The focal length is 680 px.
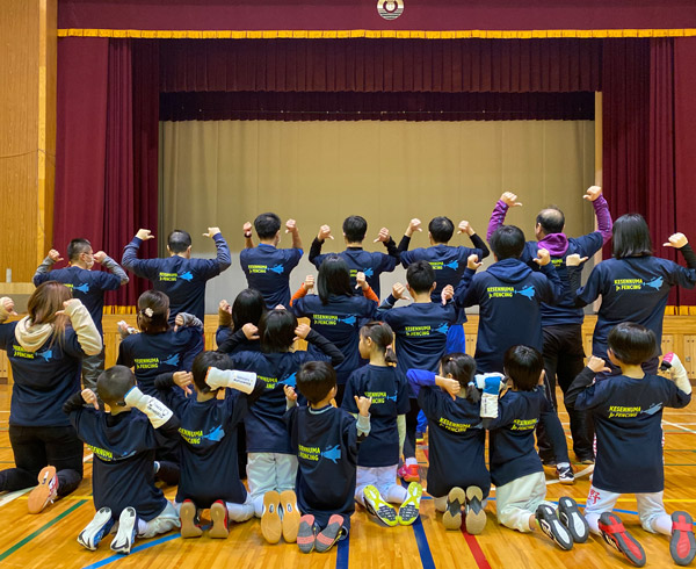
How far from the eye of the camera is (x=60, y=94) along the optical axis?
32.5 ft

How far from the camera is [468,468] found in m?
3.75

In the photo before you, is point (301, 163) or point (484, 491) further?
point (301, 163)

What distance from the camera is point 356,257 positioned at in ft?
16.9

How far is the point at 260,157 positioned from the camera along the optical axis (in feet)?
39.6

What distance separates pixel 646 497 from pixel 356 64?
819 centimetres

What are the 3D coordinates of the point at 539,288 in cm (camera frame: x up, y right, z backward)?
(-3, 121, -427)

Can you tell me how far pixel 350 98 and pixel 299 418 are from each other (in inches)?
347

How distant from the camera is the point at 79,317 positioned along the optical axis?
13.4ft

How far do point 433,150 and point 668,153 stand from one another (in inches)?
150

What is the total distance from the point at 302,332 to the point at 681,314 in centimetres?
783

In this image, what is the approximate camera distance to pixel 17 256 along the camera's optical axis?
9.51m

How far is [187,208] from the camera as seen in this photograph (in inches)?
474

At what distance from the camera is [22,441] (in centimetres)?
433

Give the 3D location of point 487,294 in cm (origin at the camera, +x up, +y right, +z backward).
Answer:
(-6, 89, -431)

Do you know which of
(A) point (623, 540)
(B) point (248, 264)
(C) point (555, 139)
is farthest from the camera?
(C) point (555, 139)

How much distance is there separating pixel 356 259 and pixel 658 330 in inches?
84.4

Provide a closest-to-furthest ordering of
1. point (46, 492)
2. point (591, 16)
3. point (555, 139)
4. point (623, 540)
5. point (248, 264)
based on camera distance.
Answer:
point (623, 540), point (46, 492), point (248, 264), point (591, 16), point (555, 139)

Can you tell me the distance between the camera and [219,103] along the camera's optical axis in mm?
11734

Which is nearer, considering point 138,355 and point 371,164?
point 138,355

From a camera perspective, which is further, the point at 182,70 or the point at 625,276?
the point at 182,70

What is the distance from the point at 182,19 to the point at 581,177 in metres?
7.07

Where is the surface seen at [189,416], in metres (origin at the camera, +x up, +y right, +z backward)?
(-0.71, -0.85, -3.63)
